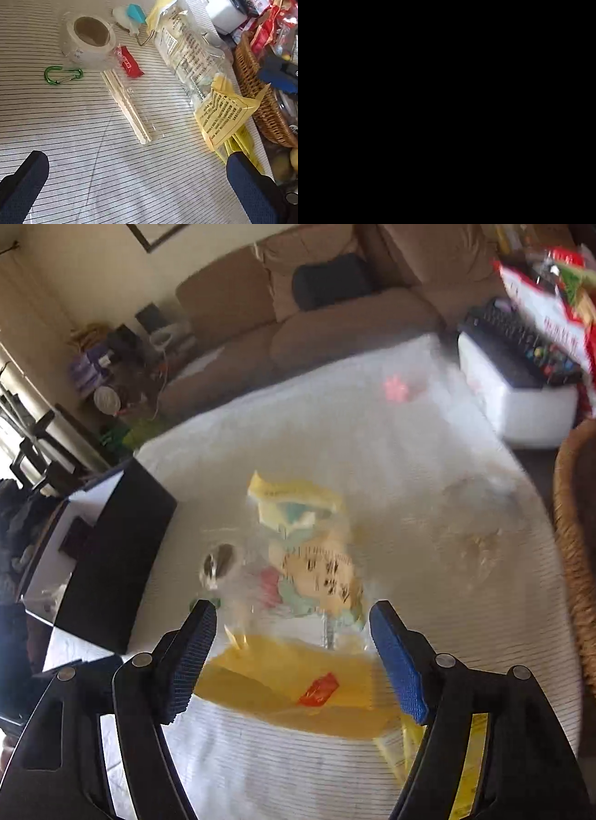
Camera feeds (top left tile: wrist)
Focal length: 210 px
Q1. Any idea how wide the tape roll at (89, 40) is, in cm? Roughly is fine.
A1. 6 centimetres.

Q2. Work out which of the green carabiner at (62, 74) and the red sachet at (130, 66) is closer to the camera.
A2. The green carabiner.

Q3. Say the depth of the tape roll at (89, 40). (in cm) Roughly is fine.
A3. 22 centimetres.

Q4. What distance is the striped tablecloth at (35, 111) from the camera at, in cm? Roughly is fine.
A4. 18 centimetres.

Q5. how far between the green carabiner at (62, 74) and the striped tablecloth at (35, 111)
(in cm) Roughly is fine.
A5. 5 centimetres.

